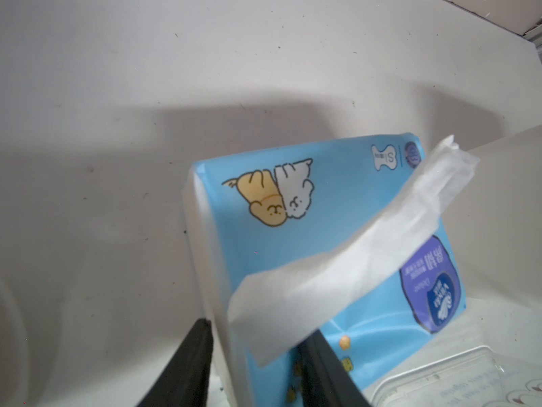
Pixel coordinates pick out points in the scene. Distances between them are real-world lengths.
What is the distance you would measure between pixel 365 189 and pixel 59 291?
0.483ft

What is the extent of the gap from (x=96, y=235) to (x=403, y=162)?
163mm

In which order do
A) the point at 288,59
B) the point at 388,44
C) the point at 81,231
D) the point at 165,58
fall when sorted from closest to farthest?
the point at 81,231, the point at 165,58, the point at 288,59, the point at 388,44

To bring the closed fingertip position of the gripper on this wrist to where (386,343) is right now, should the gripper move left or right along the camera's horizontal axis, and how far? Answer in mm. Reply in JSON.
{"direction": "right", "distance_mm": 55}

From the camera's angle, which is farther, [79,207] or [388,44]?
[388,44]

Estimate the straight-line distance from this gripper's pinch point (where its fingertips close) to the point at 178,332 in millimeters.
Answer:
49

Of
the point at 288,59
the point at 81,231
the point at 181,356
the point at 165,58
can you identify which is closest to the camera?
the point at 181,356

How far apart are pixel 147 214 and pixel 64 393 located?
3.10 inches

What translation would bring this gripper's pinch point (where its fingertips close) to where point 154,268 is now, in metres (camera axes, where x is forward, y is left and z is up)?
(0.020, 0.055, 0.017)

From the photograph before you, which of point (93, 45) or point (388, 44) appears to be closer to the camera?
point (93, 45)

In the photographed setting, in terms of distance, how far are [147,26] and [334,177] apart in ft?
0.47

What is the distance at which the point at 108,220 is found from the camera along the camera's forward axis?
110 millimetres

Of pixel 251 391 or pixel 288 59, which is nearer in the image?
pixel 251 391

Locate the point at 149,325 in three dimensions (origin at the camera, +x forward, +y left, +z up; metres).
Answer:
(0.112, 0.061, -0.057)

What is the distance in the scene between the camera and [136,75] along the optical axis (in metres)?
0.13

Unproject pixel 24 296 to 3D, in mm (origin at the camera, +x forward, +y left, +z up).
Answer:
(92, 106, -38)

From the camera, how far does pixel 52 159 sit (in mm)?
103

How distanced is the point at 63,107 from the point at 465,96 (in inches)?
16.48

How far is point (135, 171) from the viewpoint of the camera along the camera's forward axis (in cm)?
11.9

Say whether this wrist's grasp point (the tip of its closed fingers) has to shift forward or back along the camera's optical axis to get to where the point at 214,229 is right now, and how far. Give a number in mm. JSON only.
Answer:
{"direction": "back", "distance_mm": 18}

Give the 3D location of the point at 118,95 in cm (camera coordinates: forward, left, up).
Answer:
(12.1, 8.5, 5.6)

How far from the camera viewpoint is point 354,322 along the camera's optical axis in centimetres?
9.6

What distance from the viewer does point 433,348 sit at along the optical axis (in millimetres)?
201

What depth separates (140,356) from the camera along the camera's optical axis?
0.11 metres

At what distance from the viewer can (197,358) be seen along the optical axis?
7.3 centimetres

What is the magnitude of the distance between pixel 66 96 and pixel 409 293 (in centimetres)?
19.1

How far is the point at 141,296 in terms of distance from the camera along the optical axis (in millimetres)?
112
